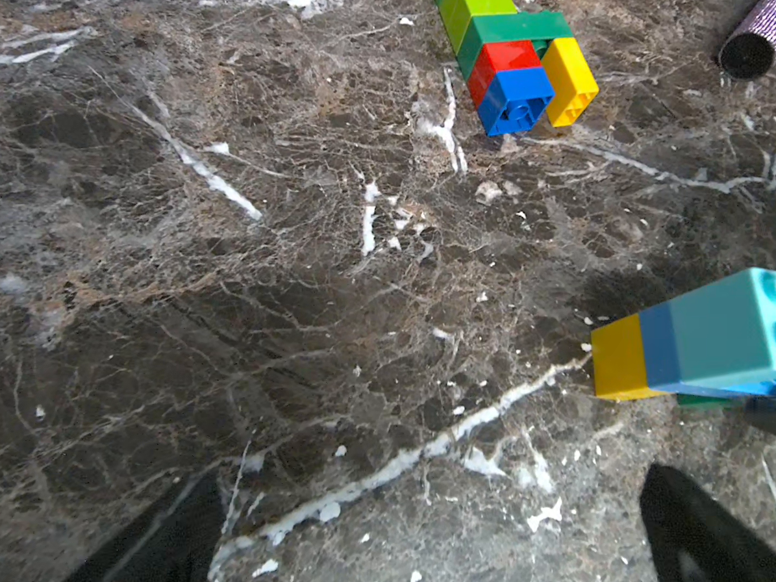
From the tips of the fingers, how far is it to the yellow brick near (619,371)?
0.141 metres
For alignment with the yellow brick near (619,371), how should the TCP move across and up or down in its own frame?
Right 0.091 metres, then down 0.055 metres
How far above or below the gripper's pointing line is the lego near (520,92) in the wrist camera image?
Up 0.047 metres
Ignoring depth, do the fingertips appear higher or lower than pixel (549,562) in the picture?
Higher
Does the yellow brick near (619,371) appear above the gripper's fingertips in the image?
Yes
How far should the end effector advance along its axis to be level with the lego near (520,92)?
0.186 metres
